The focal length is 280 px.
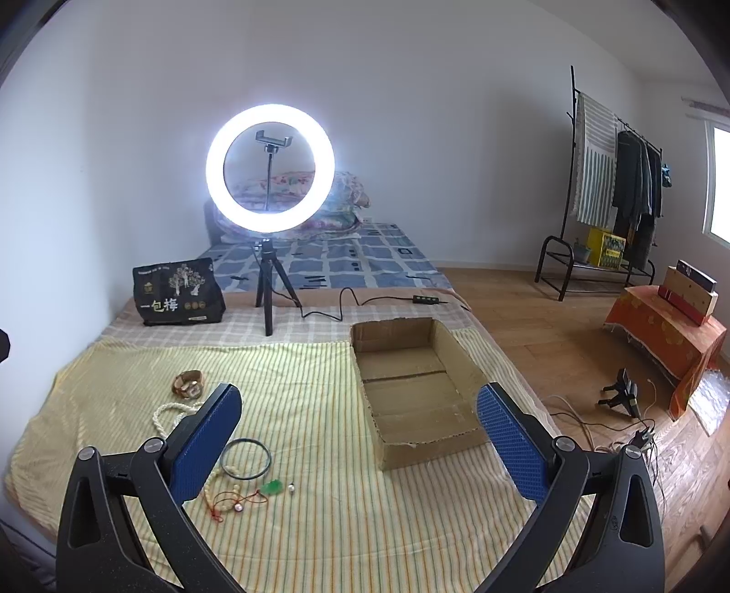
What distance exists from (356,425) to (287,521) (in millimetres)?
168

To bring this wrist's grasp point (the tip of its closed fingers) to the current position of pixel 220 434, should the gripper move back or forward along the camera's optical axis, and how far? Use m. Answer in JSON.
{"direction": "back", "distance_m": 0.046}

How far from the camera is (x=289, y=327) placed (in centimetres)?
59.6

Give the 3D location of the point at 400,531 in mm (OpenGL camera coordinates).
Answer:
(45, -248, -228)

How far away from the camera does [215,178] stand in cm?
46.4

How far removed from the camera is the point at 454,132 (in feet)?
4.941

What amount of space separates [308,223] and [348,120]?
78.1cm

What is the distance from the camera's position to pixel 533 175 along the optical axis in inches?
64.30

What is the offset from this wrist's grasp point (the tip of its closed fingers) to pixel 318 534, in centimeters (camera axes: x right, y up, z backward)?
(-4.5, -21.2, -9.4)

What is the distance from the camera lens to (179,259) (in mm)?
950

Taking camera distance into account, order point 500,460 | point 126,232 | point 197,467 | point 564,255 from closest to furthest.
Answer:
1. point 197,467
2. point 500,460
3. point 126,232
4. point 564,255

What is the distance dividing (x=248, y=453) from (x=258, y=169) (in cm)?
161.9

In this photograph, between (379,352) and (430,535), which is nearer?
(430,535)

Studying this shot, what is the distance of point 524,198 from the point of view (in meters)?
1.716

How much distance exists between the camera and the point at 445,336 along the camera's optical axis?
47.7 centimetres

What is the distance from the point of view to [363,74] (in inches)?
51.36

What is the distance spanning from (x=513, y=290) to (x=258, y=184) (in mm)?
1621

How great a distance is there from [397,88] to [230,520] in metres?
1.983

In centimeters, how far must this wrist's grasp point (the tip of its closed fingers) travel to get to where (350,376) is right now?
34.5

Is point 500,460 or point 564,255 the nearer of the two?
point 500,460

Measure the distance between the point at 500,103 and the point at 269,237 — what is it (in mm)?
1893

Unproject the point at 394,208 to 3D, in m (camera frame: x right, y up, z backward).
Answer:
(0.225, 0.611, -1.729)

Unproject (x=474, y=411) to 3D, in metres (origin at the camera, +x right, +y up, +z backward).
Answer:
(0.172, -0.162, -0.372)

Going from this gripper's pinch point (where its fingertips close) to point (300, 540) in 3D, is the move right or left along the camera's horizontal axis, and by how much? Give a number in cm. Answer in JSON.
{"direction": "left", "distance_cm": 6.4}

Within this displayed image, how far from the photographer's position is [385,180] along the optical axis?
164.3 centimetres

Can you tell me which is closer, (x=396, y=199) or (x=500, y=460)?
(x=500, y=460)

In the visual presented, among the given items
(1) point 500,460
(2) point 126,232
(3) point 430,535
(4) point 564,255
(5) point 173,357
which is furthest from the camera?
(4) point 564,255
